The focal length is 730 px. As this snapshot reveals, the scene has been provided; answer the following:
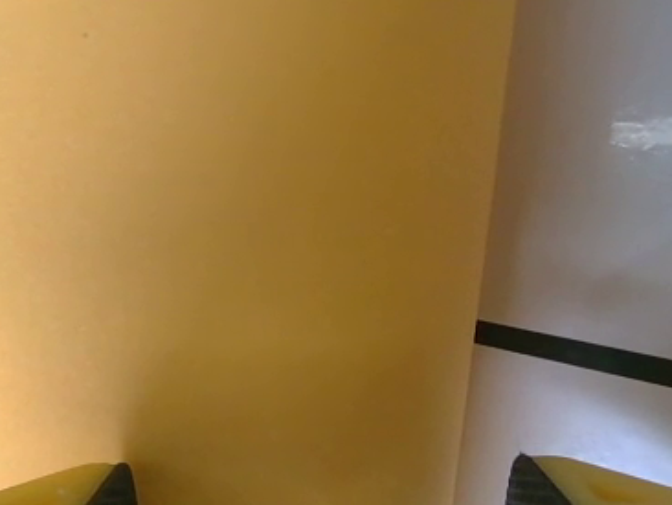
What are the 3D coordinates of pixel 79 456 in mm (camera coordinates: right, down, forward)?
(-35, 28, 100)

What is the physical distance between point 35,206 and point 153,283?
0.02 metres

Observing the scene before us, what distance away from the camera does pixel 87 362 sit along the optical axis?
0.10 metres

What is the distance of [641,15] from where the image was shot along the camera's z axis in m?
0.09

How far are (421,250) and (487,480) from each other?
0.05 metres

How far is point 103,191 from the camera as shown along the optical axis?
8.7 cm

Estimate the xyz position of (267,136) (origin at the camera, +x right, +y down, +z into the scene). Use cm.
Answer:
(-0.8, -1.3, 8.4)

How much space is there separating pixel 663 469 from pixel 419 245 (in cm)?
5.0

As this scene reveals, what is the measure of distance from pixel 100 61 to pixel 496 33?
1.82 inches

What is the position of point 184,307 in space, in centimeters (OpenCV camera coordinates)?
(-1.9, 0.7, 9.1)

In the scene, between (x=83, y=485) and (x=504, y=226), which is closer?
(x=83, y=485)

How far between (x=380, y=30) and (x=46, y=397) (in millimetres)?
65

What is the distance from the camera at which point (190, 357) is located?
93mm

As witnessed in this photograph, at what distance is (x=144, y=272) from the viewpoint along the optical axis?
0.09 meters

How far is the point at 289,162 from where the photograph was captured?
85 mm

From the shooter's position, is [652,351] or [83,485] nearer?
[83,485]

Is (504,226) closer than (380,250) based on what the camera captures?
No

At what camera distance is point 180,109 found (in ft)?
0.27

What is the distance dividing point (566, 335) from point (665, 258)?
0.02 m

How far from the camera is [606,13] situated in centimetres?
9.7

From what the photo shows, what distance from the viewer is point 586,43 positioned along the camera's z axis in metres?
0.10
